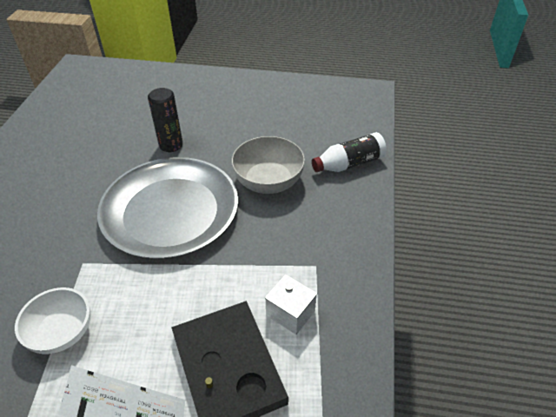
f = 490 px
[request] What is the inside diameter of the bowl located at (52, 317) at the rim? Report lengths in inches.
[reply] Approximately 4 in.
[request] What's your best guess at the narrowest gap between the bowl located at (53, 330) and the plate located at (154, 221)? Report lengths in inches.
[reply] Approximately 4 in.
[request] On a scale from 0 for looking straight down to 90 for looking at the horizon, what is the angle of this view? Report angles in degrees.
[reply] Approximately 43 degrees.
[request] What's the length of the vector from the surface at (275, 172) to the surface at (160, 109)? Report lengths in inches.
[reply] Approximately 10 in.
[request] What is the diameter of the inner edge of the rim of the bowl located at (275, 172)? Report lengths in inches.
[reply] Approximately 6 in.
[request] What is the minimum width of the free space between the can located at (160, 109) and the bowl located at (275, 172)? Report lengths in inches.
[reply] Approximately 6 in.
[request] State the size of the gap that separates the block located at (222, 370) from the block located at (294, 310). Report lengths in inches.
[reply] Approximately 1 in.
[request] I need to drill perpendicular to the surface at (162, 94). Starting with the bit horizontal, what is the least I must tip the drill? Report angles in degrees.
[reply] Approximately 90 degrees.
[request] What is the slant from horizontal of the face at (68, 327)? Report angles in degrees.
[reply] Approximately 0 degrees.
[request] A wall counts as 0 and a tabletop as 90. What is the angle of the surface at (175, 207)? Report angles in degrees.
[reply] Approximately 90 degrees.
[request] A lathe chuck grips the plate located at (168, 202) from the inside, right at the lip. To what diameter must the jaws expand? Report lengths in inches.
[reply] Approximately 10 in.
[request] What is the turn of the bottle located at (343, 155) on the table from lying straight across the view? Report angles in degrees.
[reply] Approximately 25 degrees.
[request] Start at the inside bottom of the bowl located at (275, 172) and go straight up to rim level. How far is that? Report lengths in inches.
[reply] Approximately 2 in.
